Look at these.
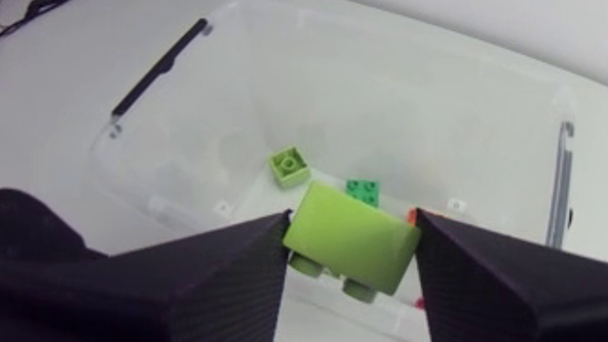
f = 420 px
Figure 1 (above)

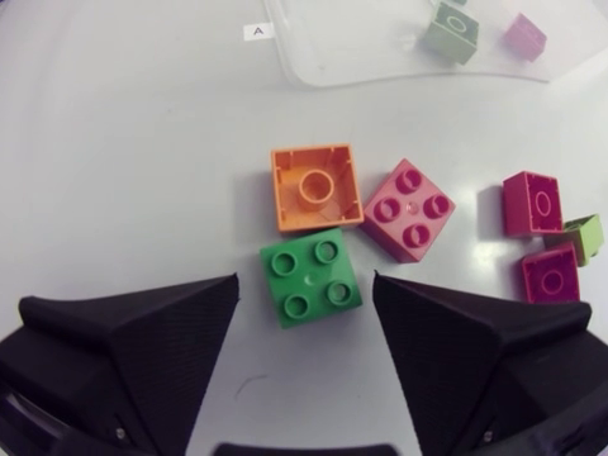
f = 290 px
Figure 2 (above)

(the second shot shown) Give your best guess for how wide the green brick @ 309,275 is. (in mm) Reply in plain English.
Looks like 32mm.
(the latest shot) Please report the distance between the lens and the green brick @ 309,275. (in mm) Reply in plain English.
It's roughly 102mm from the lens.
